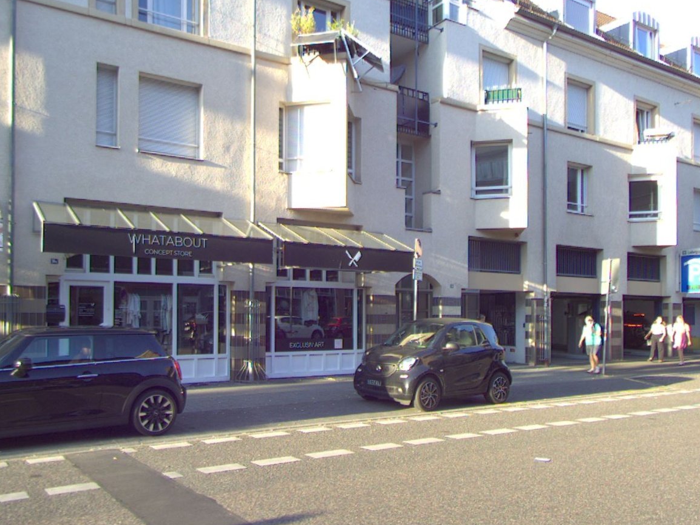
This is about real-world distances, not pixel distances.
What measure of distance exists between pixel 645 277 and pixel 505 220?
40.2ft

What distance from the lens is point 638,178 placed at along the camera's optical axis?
2588cm

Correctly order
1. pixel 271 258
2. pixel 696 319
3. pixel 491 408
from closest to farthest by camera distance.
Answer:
pixel 491 408
pixel 271 258
pixel 696 319

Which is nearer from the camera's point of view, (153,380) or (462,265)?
(153,380)

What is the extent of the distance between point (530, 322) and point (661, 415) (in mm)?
10007

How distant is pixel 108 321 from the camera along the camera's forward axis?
39.5ft

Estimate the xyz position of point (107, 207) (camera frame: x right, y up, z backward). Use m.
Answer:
(-5.05, 1.12, -12.04)

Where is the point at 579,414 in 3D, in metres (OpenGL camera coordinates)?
(3.56, -2.30, -9.66)

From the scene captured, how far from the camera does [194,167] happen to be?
518 inches

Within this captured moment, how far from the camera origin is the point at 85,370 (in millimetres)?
7222

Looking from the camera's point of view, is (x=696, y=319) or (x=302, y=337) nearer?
(x=302, y=337)

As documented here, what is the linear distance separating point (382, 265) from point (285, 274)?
7.83ft

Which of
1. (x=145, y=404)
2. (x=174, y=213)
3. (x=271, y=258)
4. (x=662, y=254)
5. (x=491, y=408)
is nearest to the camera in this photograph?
(x=145, y=404)

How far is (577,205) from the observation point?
22063 millimetres

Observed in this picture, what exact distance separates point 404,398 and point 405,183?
390 inches

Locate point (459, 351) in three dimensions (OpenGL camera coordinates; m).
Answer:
(1.95, -1.55, -10.99)

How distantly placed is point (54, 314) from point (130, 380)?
484cm

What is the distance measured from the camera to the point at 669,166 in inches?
909

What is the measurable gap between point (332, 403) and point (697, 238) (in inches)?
850

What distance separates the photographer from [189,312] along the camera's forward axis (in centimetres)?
1381

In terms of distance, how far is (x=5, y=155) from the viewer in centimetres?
1071

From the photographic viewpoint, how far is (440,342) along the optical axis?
35.3 feet

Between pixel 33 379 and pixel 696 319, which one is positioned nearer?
pixel 33 379
